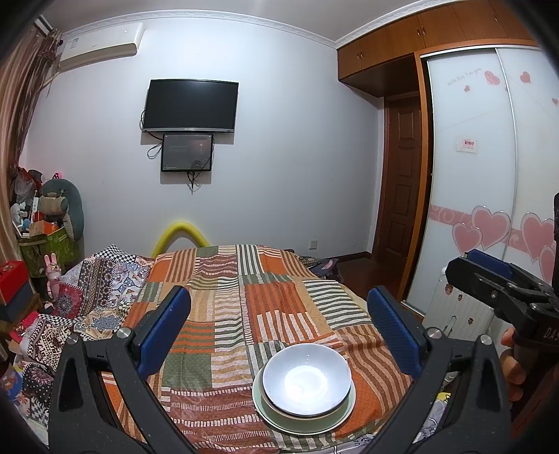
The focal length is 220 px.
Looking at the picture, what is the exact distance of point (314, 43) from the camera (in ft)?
5.437

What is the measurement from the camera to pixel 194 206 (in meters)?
1.631

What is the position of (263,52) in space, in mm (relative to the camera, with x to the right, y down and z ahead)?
(-157, -1597, 1507)

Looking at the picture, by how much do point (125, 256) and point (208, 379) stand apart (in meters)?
0.885

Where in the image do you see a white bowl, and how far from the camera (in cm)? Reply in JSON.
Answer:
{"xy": [307, 379], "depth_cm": 31.8}

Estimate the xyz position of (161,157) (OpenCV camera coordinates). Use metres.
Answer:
(-0.924, -0.532, 1.427)

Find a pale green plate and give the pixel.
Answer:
(335, 421)

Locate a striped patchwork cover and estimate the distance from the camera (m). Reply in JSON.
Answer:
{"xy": [258, 297], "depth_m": 0.622}

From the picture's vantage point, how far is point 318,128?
75.67 inches

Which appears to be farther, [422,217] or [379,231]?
[379,231]

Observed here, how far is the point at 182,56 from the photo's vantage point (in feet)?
4.081

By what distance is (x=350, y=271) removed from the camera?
2210 mm

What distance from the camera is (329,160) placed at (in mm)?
2055

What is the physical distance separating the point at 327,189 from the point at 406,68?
146.1cm

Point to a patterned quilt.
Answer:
(80, 297)

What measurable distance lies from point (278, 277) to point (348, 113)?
2.018 meters

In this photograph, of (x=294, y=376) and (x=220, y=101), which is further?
(x=220, y=101)

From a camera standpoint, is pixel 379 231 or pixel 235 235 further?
pixel 379 231

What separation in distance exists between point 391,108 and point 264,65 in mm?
1533

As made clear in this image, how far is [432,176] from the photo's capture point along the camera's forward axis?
1.176 m

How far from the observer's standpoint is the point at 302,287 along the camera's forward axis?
694 millimetres
